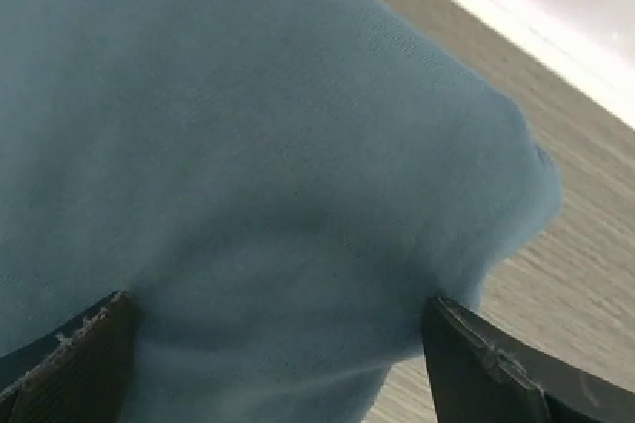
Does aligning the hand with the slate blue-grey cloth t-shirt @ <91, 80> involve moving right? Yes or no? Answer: No
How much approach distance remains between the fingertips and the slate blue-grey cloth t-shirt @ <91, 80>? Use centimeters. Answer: 5 centimeters
